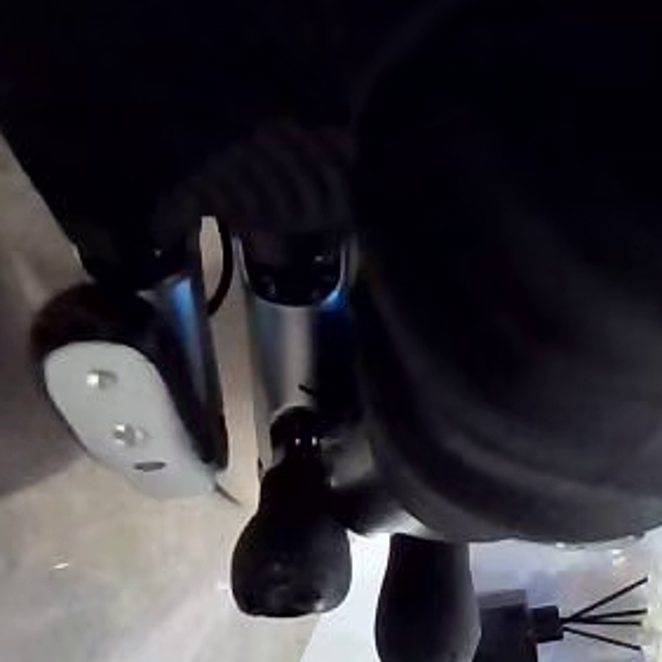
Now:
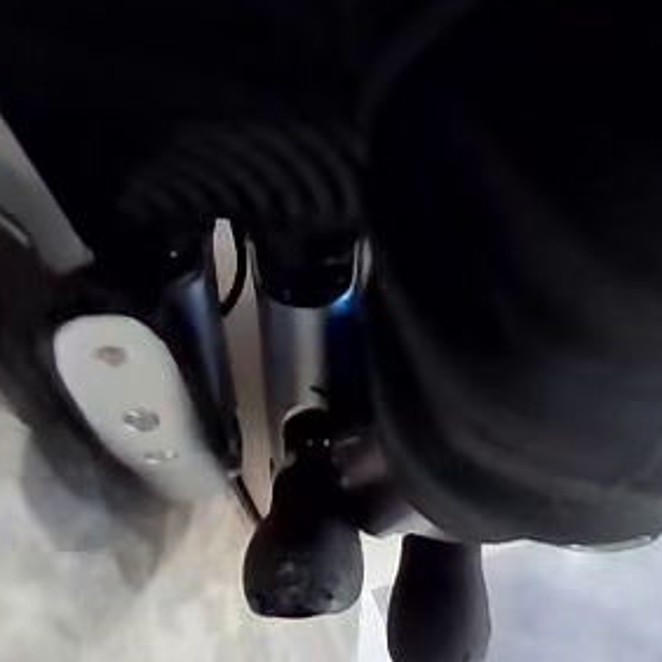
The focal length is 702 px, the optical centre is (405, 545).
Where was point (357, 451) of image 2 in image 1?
on the gripper
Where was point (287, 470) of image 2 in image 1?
on the gripper
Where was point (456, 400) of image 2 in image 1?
on the gripper
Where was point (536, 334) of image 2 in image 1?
on the gripper
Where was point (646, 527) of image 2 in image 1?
on the gripper
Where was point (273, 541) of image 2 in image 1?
on the gripper
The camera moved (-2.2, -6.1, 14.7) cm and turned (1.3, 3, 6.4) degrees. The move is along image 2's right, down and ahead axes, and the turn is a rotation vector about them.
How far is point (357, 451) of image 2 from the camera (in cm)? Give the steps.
Same point in image 1: it moves with the camera, so can't triangulate
Depth by eye ≈ 10.1 cm
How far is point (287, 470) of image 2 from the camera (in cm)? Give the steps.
Same point in image 1: it moves with the camera, so can't triangulate
Depth by eye ≈ 10.7 cm
